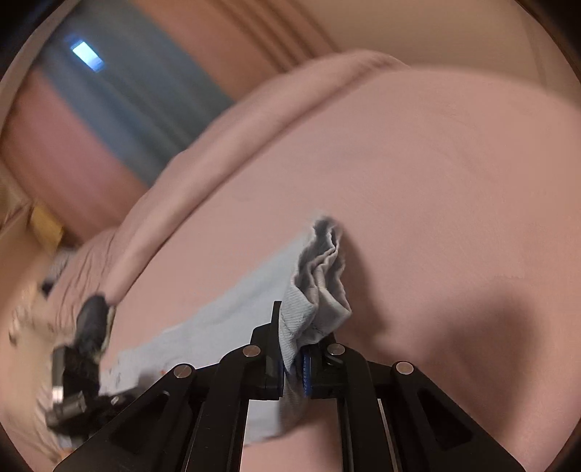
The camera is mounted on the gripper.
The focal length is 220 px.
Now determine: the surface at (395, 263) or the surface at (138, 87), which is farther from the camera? The surface at (138, 87).
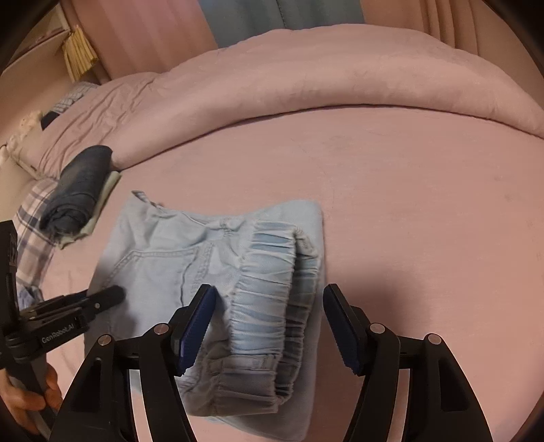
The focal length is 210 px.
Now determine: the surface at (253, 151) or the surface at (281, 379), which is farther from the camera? The surface at (253, 151).
